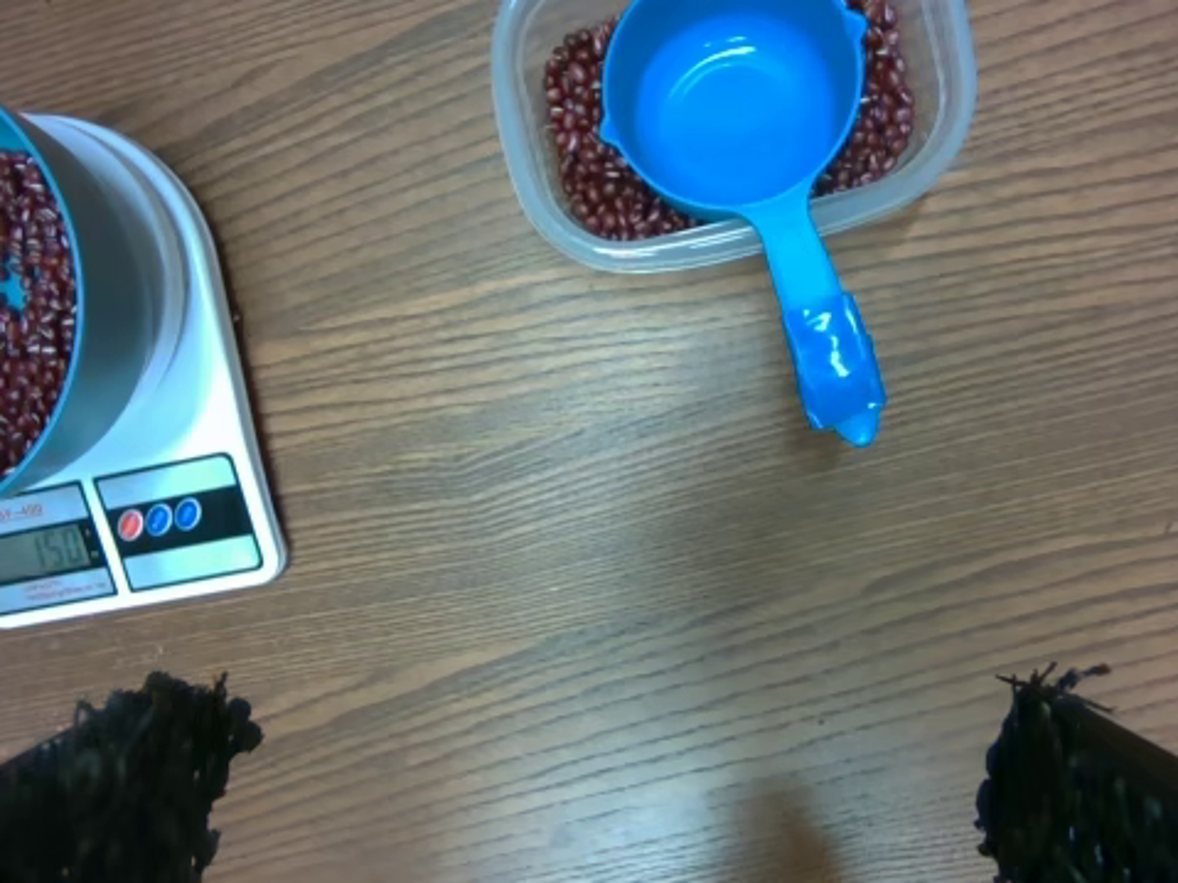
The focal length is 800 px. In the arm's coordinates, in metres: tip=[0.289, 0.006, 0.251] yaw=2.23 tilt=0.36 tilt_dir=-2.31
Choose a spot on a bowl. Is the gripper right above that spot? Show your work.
Bowl: at (539, 195)
Spot straight below the gripper: (660, 477)
Offset right in the image ≈ -0.041 m
Offset up in the image ≈ 0.107 m
Image right, in the arm's axes = (cos(yaw), sin(yaw)) = (cos(2.23), sin(2.23)) = (-0.612, 0.790)
Image up, in the arm's axes = (-sin(yaw), cos(yaw)) = (-0.790, -0.612)
Move = offset right × image right + offset up × image up = -0.041 × (-0.612, 0.790) + 0.107 × (-0.790, -0.612) = (-0.059, -0.098) m
Target = tip + move = (0.289, 0.006) + (-0.059, -0.098) = (0.230, -0.092) m
Length of the move = √((-0.059)² + (-0.098)²) = 0.114 m
Lined up (within 0.02 m)? 0.114 ≥ 0.02, so no
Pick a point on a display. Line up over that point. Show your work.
Display: at (47, 552)
Spot straight below the gripper: (660, 477)
Offset right in the image ≈ -0.279 m
Offset up in the image ≈ -0.037 m
Image right, in the arm's axes = (cos(yaw), sin(yaw)) = (cos(2.23), sin(2.23)) = (-0.612, 0.790)
Image up, in the arm's axes = (-sin(yaw), cos(yaw)) = (-0.790, -0.612)
Move = offset right × image right + offset up × image up = -0.279 × (-0.612, 0.790) + (-0.037) × (-0.790, -0.612) = (0.200, -0.198) m
Target = tip + move = (0.289, 0.006) + (0.200, -0.198) = (0.489, -0.192) m
Length of the move = √(0.200² + (-0.198)²) = 0.281 m
Lined up before the move (within 0.02 m)? 0.281 ≥ 0.02, so no
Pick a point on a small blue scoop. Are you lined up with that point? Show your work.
Small blue scoop: at (731, 72)
Spot straight below the gripper: (660, 477)
Offset right in the image ≈ 0.027 m
Offset up in the image ≈ 0.162 m
Image right, in the arm's axes = (cos(yaw), sin(yaw)) = (cos(2.23), sin(2.23)) = (-0.612, 0.790)
Image up, in the arm's axes = (-sin(yaw), cos(yaw)) = (-0.790, -0.612)
Move = offset right × image right + offset up × image up = 0.027 × (-0.612, 0.790) + 0.162 × (-0.790, -0.612) = (-0.145, -0.078) m
Target = tip + move = (0.289, 0.006) + (-0.145, -0.078) = (0.144, -0.072) m
Length of the move = √((-0.145)² + (-0.078)²) = 0.165 m
Lined up (within 0.02 m)? 0.165 ≥ 0.02, so no
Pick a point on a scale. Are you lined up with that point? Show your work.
Scale: at (146, 530)
Spot straight below the gripper: (660, 477)
Offset right in the image ≈ -0.231 m
Offset up in the image ≈ -0.025 m
Image right, in the arm's axes = (cos(yaw), sin(yaw)) = (cos(2.23), sin(2.23)) = (-0.612, 0.790)
Image up, in the arm's axes = (-sin(yaw), cos(yaw)) = (-0.790, -0.612)
Move = offset right × image right + offset up × image up = -0.231 × (-0.612, 0.790) + (-0.025) × (-0.790, -0.612) = (0.161, -0.167) m
Target = tip + move = (0.289, 0.006) + (0.161, -0.167) = (0.450, -0.161) m
Length of the move = √(0.161² + (-0.167)²) = 0.232 m
Lined up (within 0.02 m)? 0.232 ≥ 0.02, so no
